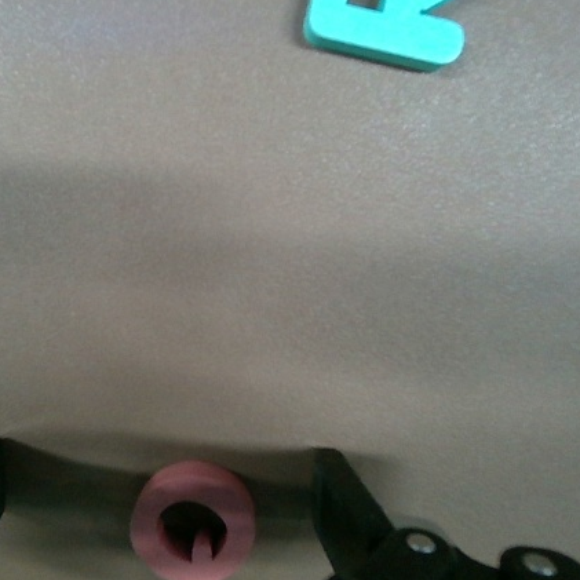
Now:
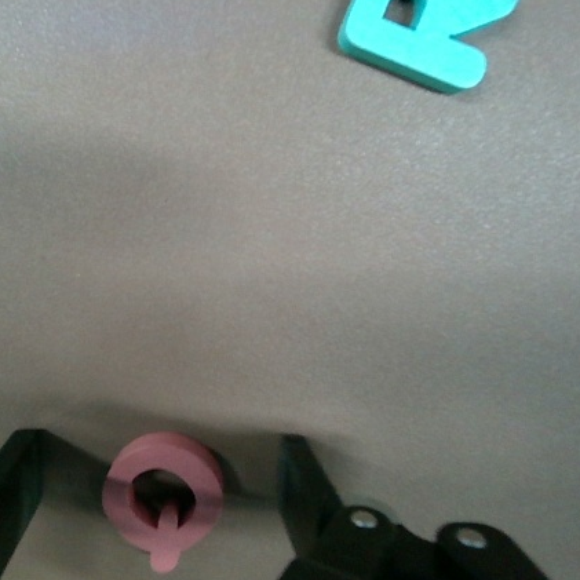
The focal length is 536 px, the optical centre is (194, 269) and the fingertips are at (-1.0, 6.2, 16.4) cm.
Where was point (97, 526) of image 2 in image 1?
[129, 564]
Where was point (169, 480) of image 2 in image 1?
[197, 511]
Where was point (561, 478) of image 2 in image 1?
out of view
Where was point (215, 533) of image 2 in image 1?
[253, 560]
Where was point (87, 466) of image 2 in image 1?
[112, 504]
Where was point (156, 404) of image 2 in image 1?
[172, 431]
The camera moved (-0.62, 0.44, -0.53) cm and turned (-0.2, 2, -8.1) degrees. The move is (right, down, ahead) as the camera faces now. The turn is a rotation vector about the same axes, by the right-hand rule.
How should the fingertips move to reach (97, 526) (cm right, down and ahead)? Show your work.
Match in image 1: (129, 564)
Lens distortion: small
Corrected for the turn = (129, 564) rotated by (0.2, -2, 8.1) degrees = (69, 550)
Disparity in x = 69 − 97 = -28 px
Pixels from centre = 69 − 194 = -125 px
Depth = (focal length × move right − pixels from centre × move ahead) / disparity = (536 × (-0.62) − (-125) × (-0.53)) / (-28) = (-332.32 − 66.25) / (-28) = -398.57 / (-28) = 14.2 cm
Right of the camera = (x − centre x) × depth / focal length = (97 − 194) × 14.2 / 536 = -2.6 cm
Down from the camera = (y − centre y) × depth / focal length = (526 − 269) × 14.2 / 536 = 6.8 cm
Offset = (right, down, depth) − fingertips = (-2.6, 6.8, 14.2) − (-1.0, 6.2, 16.4) = (-1.6, 0.6, -2.2) cm
If I closed now, would that point be between the fingertips? yes
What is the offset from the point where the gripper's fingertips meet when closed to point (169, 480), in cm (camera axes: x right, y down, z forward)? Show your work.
Match in image 1: (197, 511)
Lens distortion: small
Corrected for the turn = (197, 511) rotated by (0.2, -2, 8.1) degrees = (144, 506)
Disparity in y = 506 − 480 = 26 px
Pixels from centre = 506 − 269 = 237 px
Depth = (focal length × move down − pixels from centre × move ahead) / disparity = (536 × 0.44 − 237 × (-0.53)) / 26 = (235.84 − (-125.61)) / 26 = 361.45 / 26 = 13.9 cm
Right of the camera = (x − centre x) × depth / focal length = (169 − 194) × 13.9 / 536 = -0.6 cm
Down from the camera = (y − centre y) × depth / focal length = (480 − 269) × 13.9 / 536 = 5.5 cm
Offset = (right, down, depth) − fingertips = (-0.6, 5.5, 13.9) − (-1.0, 6.2, 16.4) = (0.4, -0.7, -2.5) cm
If I closed now, would that point be between the fingertips? yes
